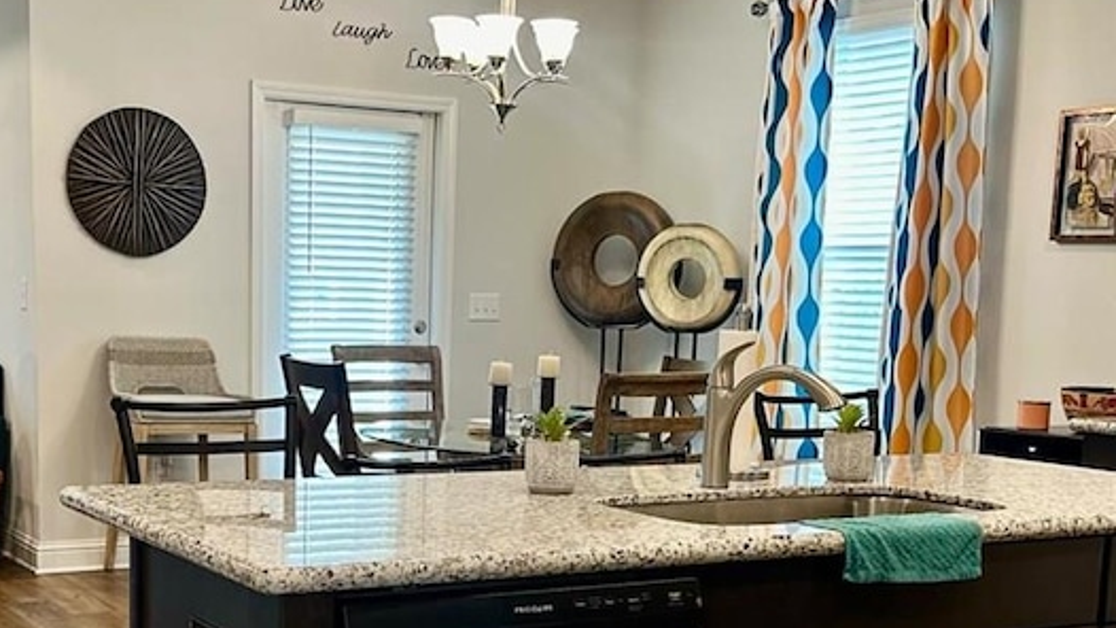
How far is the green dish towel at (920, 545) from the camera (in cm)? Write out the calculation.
Edges: (843, 554), (982, 546)
Physical size ≈ 23.3 cm
Size in the image = √((982 - 843)² + (554 - 546)²) = 139 px
Focal length ≈ 1650 px
Depth = focal length · physical size / size in the image = 1650 · 23.3 / 139 = 276.6 cm
